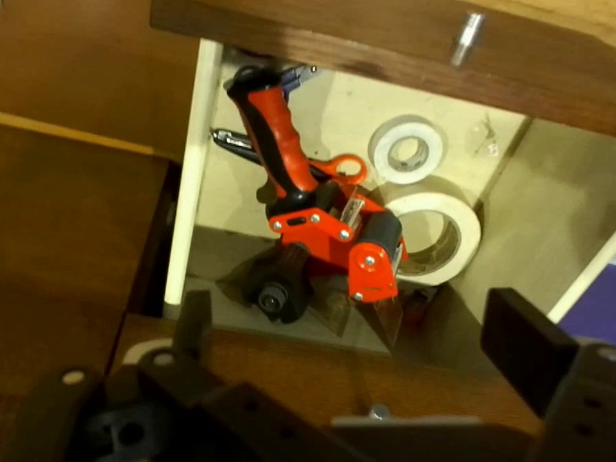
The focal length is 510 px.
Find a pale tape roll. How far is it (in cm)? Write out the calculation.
Location: (408, 171)
Endpoints: (375, 168), (437, 131)
Span in the image = √((437 − 375)² + (168 − 131)²) = 72 px
Physical span ≈ 6.1 cm
Distance from the camera = focal length × physical span / span in the image = 510 × 6.1 / 72 = 43.2 cm
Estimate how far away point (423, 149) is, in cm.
45.5
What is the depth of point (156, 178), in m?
0.496
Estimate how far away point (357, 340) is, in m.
0.501
